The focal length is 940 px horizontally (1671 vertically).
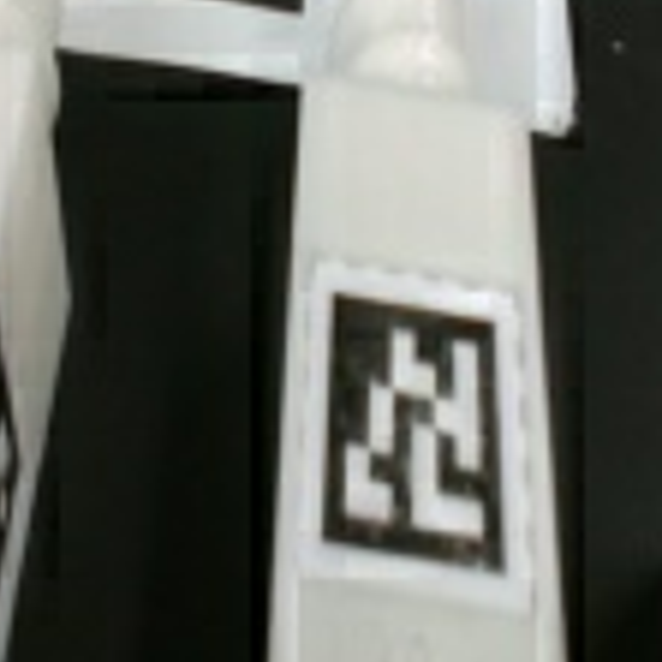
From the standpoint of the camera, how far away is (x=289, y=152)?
16.2 cm

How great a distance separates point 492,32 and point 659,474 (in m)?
0.057

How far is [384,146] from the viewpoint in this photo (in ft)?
0.414

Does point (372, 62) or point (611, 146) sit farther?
point (611, 146)

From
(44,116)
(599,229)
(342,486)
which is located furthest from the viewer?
(599,229)

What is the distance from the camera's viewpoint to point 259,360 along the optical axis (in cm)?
14.6

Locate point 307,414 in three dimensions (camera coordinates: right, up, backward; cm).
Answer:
(-0.3, -0.6, -11.0)

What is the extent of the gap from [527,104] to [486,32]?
1.2 cm

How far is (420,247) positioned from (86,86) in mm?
70

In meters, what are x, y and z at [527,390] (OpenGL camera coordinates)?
(0.024, -0.004, -0.114)

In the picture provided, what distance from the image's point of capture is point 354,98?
12.9 centimetres

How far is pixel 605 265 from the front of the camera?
0.159m

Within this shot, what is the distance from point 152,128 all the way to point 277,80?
2.3 cm

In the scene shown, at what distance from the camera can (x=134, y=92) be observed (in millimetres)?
163

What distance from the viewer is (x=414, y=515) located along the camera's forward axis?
10.7 cm

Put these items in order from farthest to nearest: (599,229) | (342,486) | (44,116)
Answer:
(599,229)
(44,116)
(342,486)

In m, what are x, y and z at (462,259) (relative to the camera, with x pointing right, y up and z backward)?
(0.017, 0.005, -0.121)

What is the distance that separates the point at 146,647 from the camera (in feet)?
0.419

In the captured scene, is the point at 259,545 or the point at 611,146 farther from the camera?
the point at 611,146

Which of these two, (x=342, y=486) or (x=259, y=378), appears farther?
(x=259, y=378)

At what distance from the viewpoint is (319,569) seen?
0.339 feet

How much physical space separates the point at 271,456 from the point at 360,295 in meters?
0.030
